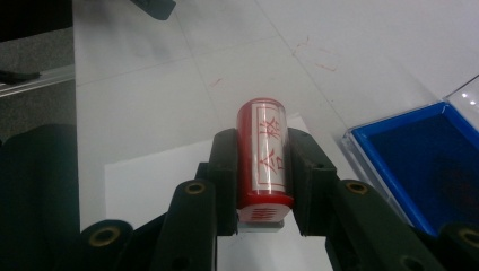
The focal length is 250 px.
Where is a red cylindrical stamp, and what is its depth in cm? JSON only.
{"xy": [264, 199], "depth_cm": 8.1}
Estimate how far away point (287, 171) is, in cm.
8.9
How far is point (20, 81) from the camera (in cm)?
104.6
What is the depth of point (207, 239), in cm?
5.2
